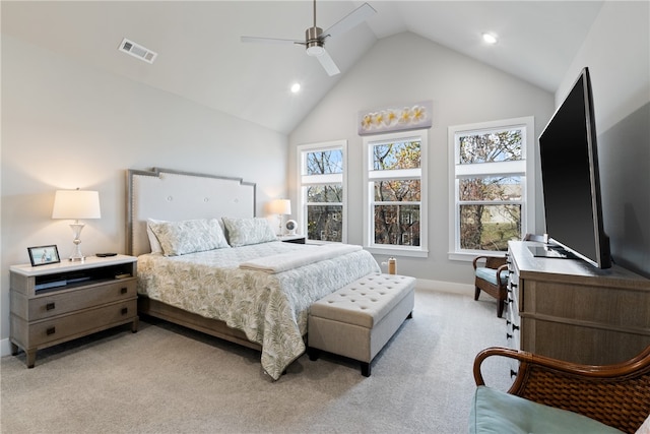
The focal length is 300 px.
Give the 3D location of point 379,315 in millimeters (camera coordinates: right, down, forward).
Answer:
(423, 767, 2334)

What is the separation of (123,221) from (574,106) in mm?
4152

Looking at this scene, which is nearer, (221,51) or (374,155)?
(221,51)

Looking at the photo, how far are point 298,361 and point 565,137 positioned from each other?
8.11 ft

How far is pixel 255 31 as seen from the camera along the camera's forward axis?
3.77 meters

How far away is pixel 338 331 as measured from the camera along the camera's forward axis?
2334mm

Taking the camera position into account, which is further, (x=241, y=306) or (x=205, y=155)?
(x=205, y=155)

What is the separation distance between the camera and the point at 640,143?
1.63m

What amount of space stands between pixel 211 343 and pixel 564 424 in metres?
2.64

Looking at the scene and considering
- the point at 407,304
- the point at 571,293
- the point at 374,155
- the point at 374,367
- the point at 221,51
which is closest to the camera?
the point at 571,293

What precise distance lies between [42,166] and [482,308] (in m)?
4.97

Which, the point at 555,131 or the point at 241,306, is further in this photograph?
the point at 241,306

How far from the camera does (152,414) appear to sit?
1839mm

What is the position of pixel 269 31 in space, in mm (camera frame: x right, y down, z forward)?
(-713, -2393, 3859)

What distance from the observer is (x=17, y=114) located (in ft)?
8.73

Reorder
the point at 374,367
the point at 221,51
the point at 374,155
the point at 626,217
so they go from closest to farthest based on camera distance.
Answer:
1. the point at 626,217
2. the point at 374,367
3. the point at 221,51
4. the point at 374,155

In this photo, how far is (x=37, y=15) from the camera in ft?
8.55

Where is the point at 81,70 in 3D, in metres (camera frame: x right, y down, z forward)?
(-2.50, -1.51, 3.09)

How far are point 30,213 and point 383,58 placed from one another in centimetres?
498

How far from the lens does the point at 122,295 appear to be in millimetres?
2936

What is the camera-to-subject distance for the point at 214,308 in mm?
2580

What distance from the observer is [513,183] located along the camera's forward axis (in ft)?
13.6

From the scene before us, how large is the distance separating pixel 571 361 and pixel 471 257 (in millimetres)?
2984
